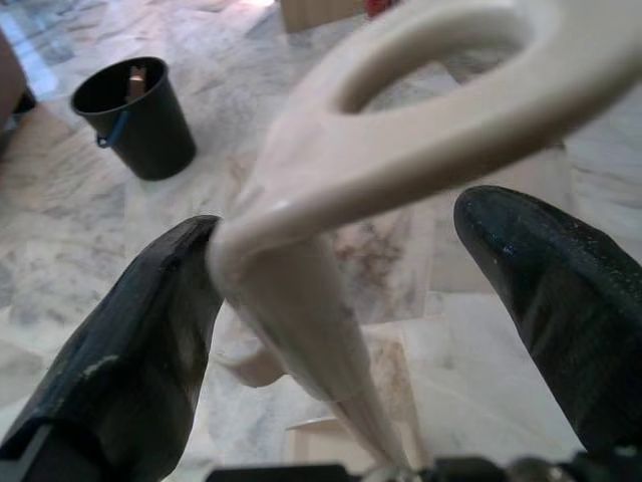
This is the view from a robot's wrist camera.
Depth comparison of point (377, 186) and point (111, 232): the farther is point (111, 232).
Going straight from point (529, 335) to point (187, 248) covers 67 mm.
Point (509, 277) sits 79 mm from the camera.
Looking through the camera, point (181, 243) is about 79 mm away.
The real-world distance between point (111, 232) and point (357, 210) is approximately 1225 mm.
